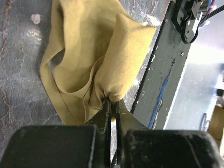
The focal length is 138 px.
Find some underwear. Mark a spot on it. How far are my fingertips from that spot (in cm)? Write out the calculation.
Where the fingertips would meet: at (112, 101), depth ≈ 14.9 cm
Underwear: at (87, 52), depth ≈ 12.8 cm
Forward = object depth − fingertip depth = 12.8 − 14.9 = -2.1 cm
Right of the fingertips ≈ -2.3 cm
Down from the fingertips ≈ -4.8 cm
Distance = √(forward² + right² + down²) = √((-2.1)² + (-2.3)² + (-4.8)²) = 5.7 cm
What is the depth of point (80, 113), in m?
0.138
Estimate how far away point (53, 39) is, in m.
0.107
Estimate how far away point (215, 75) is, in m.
0.504
